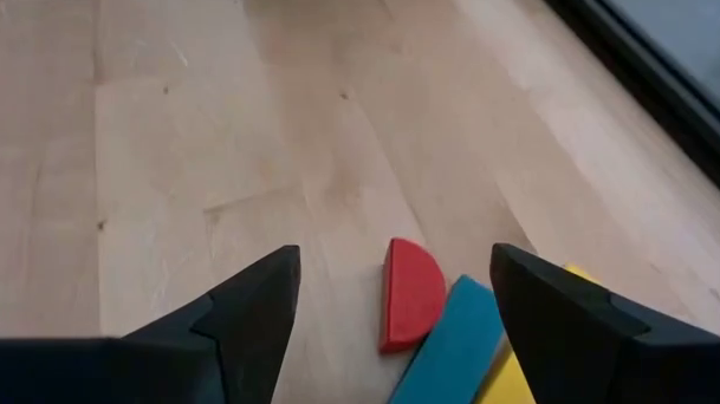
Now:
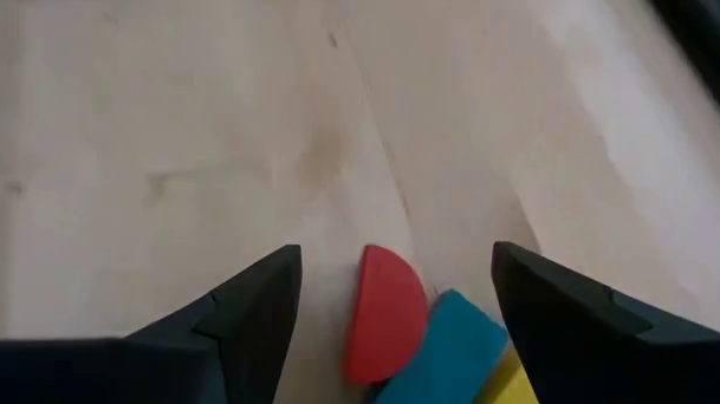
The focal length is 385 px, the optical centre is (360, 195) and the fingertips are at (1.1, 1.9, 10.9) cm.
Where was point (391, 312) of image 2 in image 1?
[416, 284]
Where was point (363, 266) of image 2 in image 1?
[391, 254]
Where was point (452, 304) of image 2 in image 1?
[464, 285]
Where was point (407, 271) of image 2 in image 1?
[426, 256]
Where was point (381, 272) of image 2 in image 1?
[406, 258]
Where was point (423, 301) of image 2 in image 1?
[441, 274]
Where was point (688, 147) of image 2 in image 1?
[644, 162]
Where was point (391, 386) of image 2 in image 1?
[421, 356]
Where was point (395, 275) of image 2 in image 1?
[417, 260]
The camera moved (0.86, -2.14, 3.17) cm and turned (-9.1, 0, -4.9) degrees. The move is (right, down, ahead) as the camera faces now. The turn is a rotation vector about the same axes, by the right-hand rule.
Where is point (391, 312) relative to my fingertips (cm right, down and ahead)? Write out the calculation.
Match in image 1: (416, 284)
Lens distortion: small
Without the rotation = (416, 284) rotated by (9.1, 0, 4.9) degrees = (410, 226)
Disparity in y = 226 - 312 = -86 px
Pixels from centre = 226 - 195 = 31 px
Depth = (focal length * move down - pixels from centre * move ahead) / disparity = (385 * (-2.14) - 31 * 3.17) / (-86) = (-823.9 - 98.27) / (-86) = -922.17 / (-86) = 10.7 cm
Right of the camera = (x - centre x) * depth / focal length = (391 - 360) * 10.7 / 385 = 0.9 cm
Down from the camera = (y - centre y) * depth / focal length = (312 - 195) * 10.7 / 385 = 3.3 cm
From the fingertips = (right, down, depth) - fingertips = (0.9, 3.3, 10.7) - (1.1, 1.9, 10.9) = (-0.2, 1.4, -0.2) cm
Between the fingers? maybe
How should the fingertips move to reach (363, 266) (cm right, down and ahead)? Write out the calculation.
Match in image 1: (391, 254)
Lens distortion: small
Without the rotation = (391, 254) rotated by (9.1, 0, 4.9) degrees = (388, 195)
Disparity in y = 195 - 266 = -71 px
Pixels from centre = 195 - 195 = 0 px
Depth = (focal length * move down - pixels from centre * move ahead) / disparity = (385 * (-2.14) - 0 * 3.17) / (-71) = (-823.9 - 0) / (-71) = -823.9 / (-71) = 11.6 cm
Right of the camera = (x - centre x) * depth / focal length = (363 - 360) * 11.6 / 385 = 0.1 cm
Down from the camera = (y - centre y) * depth / focal length = (266 - 195) * 11.6 / 385 = 2.1 cm
From the fingertips = (right, down, depth) - fingertips = (0.1, 2.1, 11.6) - (1.1, 1.9, 10.9) = (-1.0, 0.2, 0.7) cm
Between the fingers? maybe
